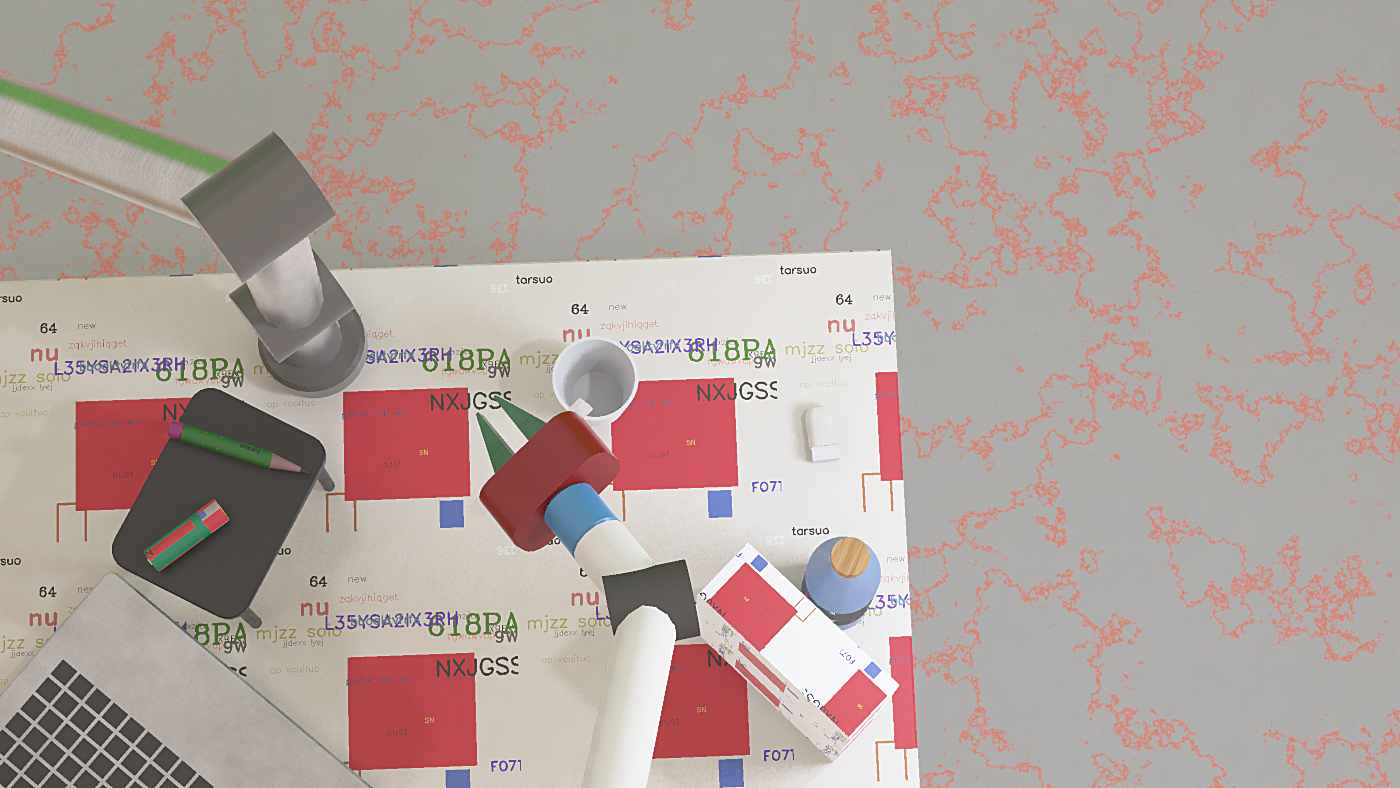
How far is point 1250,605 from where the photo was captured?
10.829 ft

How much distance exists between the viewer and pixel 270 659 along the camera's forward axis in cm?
257.7

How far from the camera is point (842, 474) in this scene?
8.577ft

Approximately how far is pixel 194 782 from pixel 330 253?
0.954m

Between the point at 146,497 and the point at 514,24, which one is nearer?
the point at 146,497

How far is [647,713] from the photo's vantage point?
7.027 ft

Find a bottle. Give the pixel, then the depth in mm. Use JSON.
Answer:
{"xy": [842, 580], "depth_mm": 2397}

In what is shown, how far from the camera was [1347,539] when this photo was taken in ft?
10.880

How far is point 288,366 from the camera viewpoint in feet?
8.505

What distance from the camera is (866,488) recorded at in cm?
261.2

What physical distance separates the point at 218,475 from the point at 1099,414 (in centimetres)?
120.0

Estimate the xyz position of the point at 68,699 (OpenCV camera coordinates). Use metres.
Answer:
(-0.528, 0.256, 2.556)

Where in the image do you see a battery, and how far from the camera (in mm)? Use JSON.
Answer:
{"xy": [186, 535], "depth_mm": 2441}

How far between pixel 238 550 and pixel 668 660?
44.7 cm

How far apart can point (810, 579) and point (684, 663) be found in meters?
0.183

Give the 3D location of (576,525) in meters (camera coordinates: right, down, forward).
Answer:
(-0.091, 0.097, 2.255)

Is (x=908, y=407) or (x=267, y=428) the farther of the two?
(x=908, y=407)

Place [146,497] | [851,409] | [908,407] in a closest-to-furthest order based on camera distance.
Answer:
[146,497]
[851,409]
[908,407]

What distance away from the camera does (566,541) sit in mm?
2262
